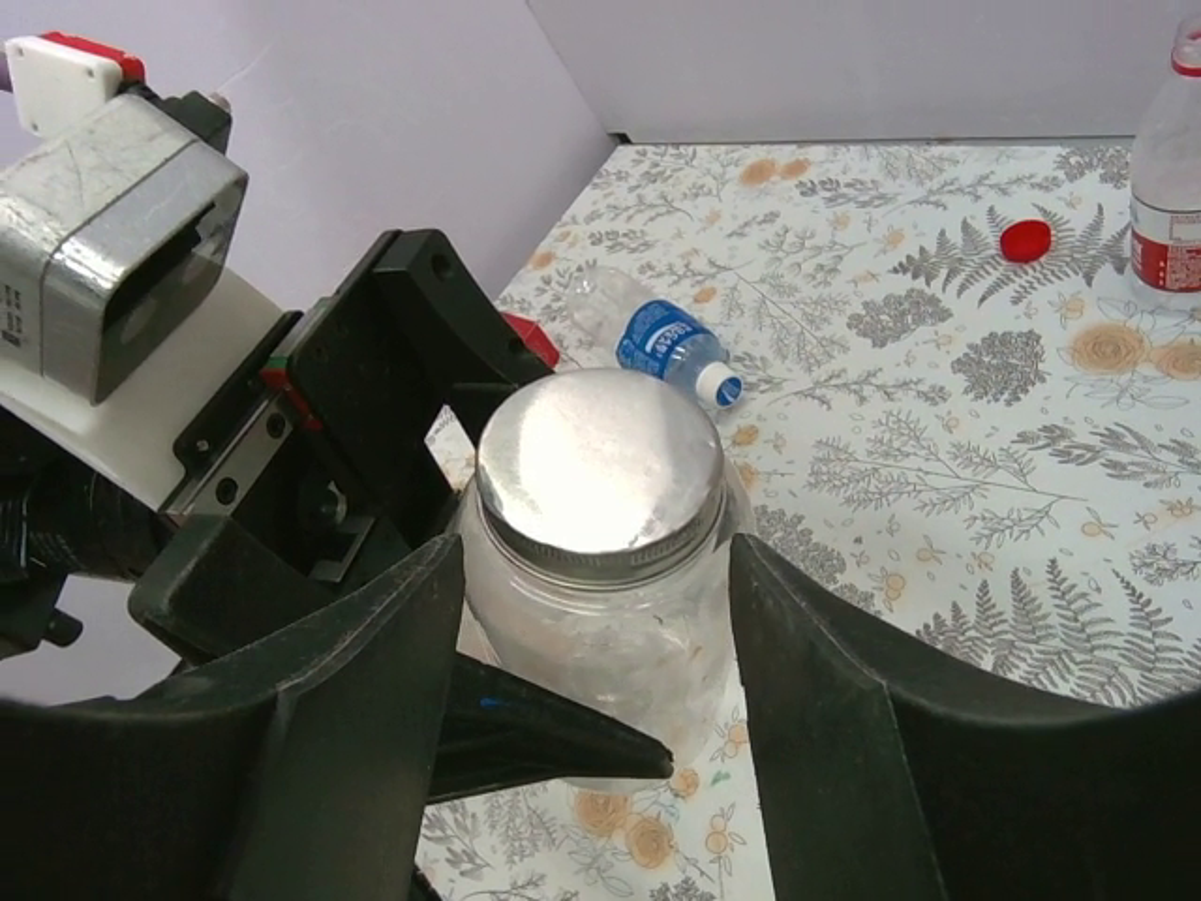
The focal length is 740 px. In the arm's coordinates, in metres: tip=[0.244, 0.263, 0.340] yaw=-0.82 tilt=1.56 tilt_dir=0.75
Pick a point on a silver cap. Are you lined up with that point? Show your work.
Silver cap: pixel (597, 470)
Spot straight below the gripper: (594, 553)
Error right in the picture ≈ 0.004 m
Error up in the picture ≈ 0.015 m
Picture right, in the arm's axes = (cos(yaw), sin(yaw)) = (cos(-0.82), sin(-0.82)) = (0.682, -0.731)
Picture up, in the arm's axes = (-sin(yaw), cos(yaw)) = (0.731, 0.682)
Move = error right × picture right + error up × picture up = 0.004 × (0.682, -0.731) + 0.015 × (0.731, 0.682) = (0.014, 0.007) m
Goal = tip + move = (0.244, 0.263) + (0.014, 0.007) = (0.258, 0.270) m
Length of the move = √(0.014² + 0.007²) = 0.016 m
Lined up (within 0.02 m)? 0.016 < 0.02, so yes
